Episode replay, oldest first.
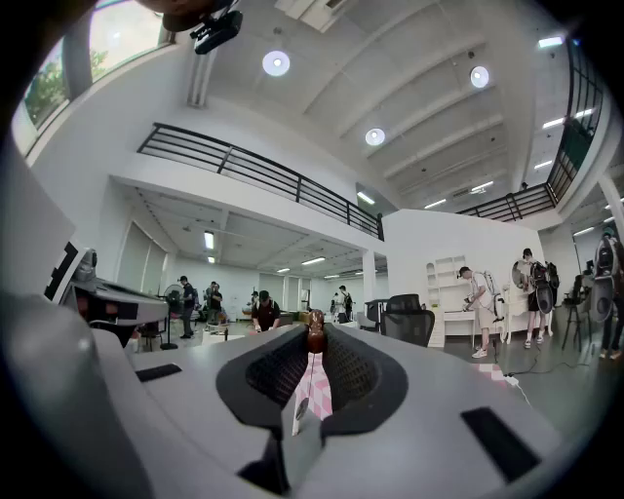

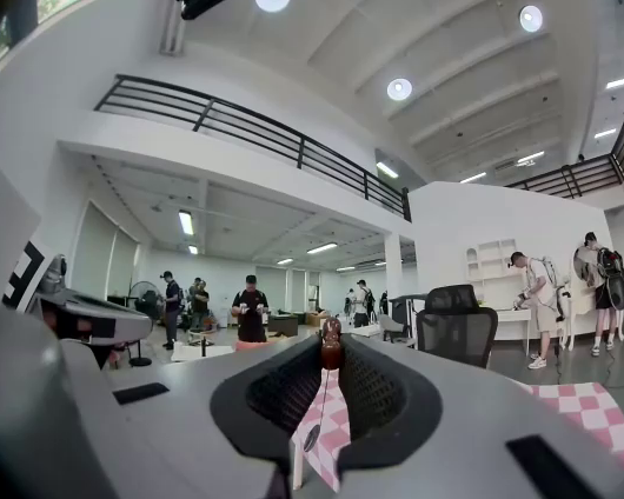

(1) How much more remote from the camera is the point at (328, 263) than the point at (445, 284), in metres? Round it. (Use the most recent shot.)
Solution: 4.6 meters.
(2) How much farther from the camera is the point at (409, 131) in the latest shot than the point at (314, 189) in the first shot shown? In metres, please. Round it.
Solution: 1.5 meters.
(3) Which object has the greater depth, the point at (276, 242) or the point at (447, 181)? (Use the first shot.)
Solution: The point at (447, 181).
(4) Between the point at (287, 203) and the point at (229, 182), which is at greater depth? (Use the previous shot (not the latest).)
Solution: The point at (287, 203).
